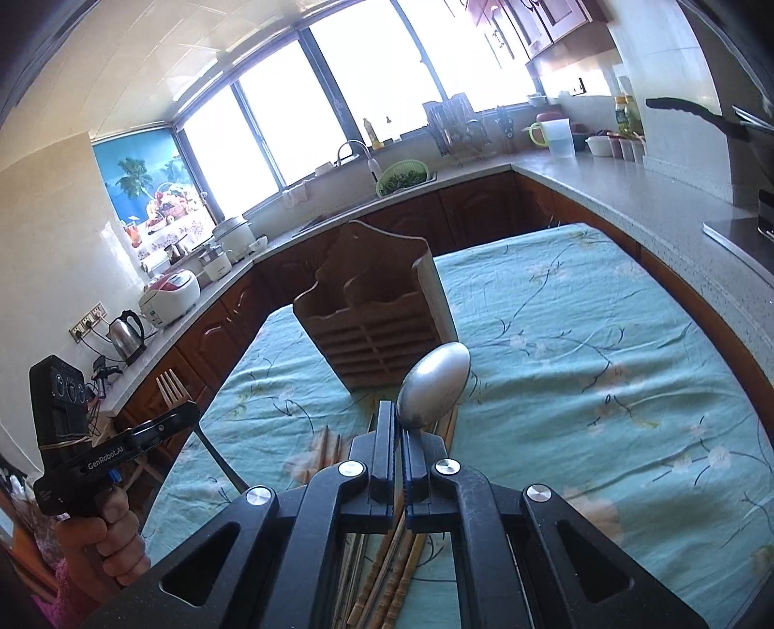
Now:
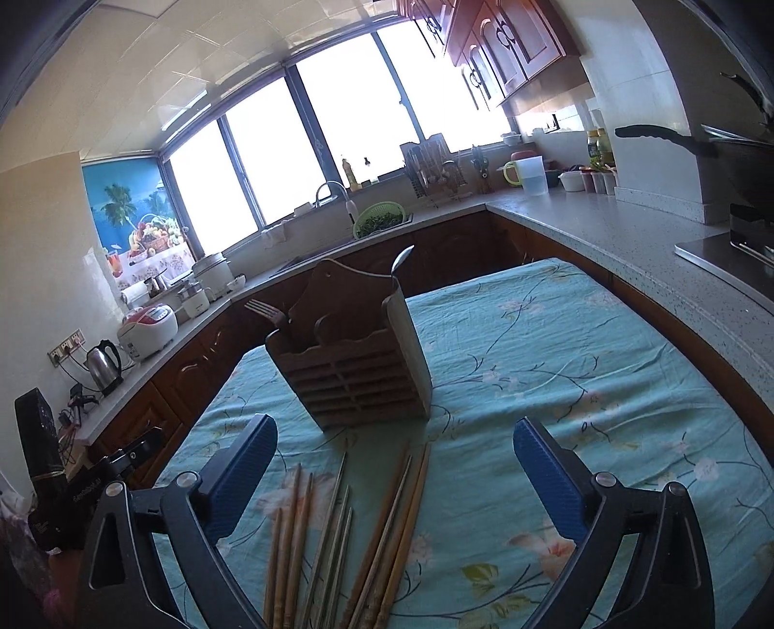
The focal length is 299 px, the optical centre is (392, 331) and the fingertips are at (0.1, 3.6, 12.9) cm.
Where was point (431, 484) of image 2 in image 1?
[458, 447]
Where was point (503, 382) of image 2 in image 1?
[530, 348]
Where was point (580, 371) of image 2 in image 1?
[606, 342]
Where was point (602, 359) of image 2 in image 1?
[628, 331]
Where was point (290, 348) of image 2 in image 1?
[317, 311]
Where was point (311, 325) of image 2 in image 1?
[340, 288]
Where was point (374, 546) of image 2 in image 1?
[400, 508]
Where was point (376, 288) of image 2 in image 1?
[405, 250]
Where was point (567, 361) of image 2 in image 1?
[593, 331]
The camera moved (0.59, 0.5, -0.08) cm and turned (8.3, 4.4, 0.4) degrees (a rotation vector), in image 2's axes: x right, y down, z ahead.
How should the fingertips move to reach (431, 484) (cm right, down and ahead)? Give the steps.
Same point in image 1: (458, 447)
Lens distortion: too large to triangulate
Depth ~ 22.3 cm
Right of the camera ~ 3.2 cm
Down from the camera ~ 12.7 cm
Offset = (right, down, depth) - fingertips = (3.2, 12.7, 22.3) - (0.1, 3.6, 12.9) = (3.1, 9.1, 9.4) cm
Between the fingers? no
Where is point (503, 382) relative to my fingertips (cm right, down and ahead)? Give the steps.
Same point in image 1: (530, 348)
Lens distortion: small
With the camera's turn undone = (530, 348) rotated by (-8.3, -4.4, -0.4) degrees = (506, 390)
Shift in y = 390 - 382 = 8 px, too small to triangulate
Depth ~ 29.5 cm
Right of the camera ~ 11.7 cm
Down from the camera ~ 5.4 cm
Offset = (right, down, depth) - fingertips = (11.7, 5.4, 29.5) - (0.1, 3.6, 12.9) = (11.6, 1.8, 16.6) cm
Between the fingers? no
